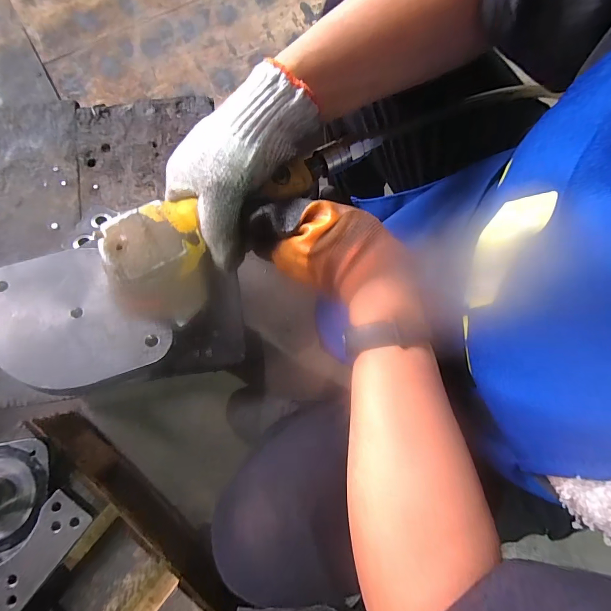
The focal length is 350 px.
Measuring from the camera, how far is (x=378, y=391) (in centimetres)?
21.2

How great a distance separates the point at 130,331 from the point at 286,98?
23.3cm

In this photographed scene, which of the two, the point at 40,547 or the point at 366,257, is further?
the point at 40,547

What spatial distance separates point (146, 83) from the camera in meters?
0.674

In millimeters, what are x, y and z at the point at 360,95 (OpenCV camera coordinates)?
(42, -160, 261)

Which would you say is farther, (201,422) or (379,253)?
(201,422)

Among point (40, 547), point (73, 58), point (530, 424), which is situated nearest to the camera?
point (530, 424)

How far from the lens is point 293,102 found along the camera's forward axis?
0.224 metres

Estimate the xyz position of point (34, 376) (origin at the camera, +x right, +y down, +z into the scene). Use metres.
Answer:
(-0.220, 0.057, 0.281)

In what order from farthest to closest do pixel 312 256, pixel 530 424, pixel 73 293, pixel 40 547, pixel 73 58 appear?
pixel 73 58
pixel 40 547
pixel 73 293
pixel 312 256
pixel 530 424

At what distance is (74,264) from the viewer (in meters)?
0.331

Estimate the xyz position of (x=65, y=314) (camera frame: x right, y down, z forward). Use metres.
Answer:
(-0.214, 0.007, 0.308)

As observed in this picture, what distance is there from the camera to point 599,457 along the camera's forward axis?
0.141 m

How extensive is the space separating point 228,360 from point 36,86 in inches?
28.03

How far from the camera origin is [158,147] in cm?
44.0

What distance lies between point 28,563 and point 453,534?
21.44 inches

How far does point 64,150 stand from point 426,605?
0.552 m

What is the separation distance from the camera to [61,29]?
670mm

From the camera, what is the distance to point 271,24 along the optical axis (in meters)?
0.713

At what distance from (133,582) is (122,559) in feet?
0.111

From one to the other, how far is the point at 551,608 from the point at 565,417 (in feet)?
0.243

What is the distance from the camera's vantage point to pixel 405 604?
0.181 m
